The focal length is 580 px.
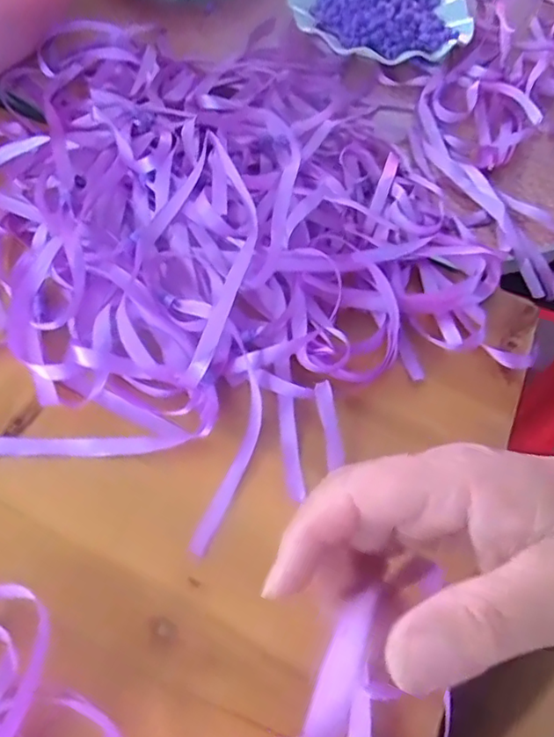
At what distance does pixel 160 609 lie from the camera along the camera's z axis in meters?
0.287

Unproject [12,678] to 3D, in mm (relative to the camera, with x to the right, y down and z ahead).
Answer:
(-114, 134, 256)

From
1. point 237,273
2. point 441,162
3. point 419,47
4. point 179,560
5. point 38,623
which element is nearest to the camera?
point 38,623

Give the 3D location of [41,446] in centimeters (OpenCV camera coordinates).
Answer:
(-13.0, 4.3, 32.4)

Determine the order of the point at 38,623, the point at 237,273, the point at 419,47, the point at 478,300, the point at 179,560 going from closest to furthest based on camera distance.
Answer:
the point at 38,623, the point at 179,560, the point at 237,273, the point at 478,300, the point at 419,47

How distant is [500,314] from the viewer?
39.5cm

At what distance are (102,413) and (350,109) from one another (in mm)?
364

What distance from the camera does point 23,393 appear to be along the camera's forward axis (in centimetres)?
33.8

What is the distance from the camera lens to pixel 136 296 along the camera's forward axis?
34.7cm

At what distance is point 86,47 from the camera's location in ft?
1.741

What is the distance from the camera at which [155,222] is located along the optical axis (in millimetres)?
378

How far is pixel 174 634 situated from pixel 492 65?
1.852ft

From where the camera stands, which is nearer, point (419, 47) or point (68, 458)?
point (68, 458)

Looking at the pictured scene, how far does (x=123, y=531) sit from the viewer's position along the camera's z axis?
30.3 centimetres

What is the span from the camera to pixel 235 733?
259 millimetres

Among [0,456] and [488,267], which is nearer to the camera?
[0,456]

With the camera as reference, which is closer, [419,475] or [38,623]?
[419,475]

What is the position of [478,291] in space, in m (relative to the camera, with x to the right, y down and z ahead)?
(0.140, -0.054, 0.401)

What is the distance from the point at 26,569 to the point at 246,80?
431 mm

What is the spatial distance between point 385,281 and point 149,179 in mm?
172

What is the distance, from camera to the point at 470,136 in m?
0.510

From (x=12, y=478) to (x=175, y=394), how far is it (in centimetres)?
9.7

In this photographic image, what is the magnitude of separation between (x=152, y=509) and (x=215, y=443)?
0.164ft
